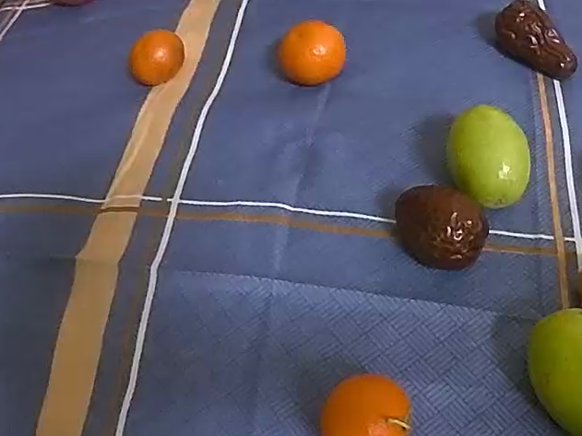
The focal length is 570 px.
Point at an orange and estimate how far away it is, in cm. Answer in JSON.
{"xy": [367, 413], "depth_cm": 19.3}
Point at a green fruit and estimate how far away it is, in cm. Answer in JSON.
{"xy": [577, 359], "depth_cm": 19.2}
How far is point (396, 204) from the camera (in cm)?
25.2
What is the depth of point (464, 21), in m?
0.328
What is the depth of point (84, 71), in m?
0.349
